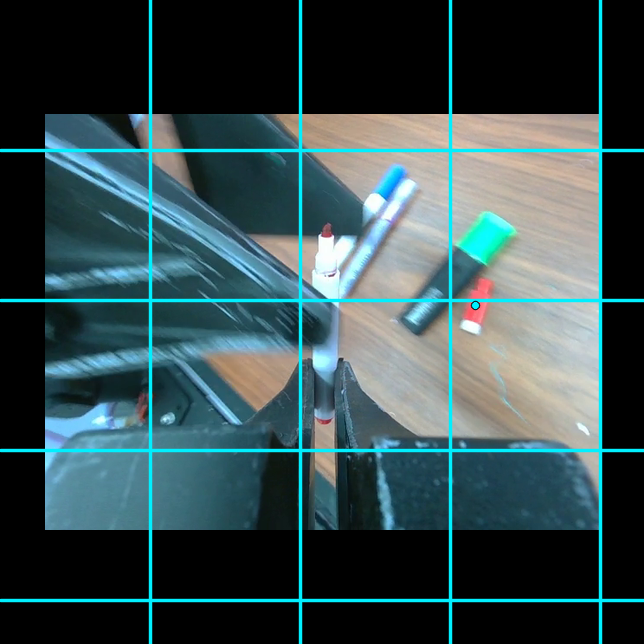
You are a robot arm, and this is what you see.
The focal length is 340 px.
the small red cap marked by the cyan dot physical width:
0.6 inches
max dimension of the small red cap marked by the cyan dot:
1.7 inches
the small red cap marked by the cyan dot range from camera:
9.9 inches
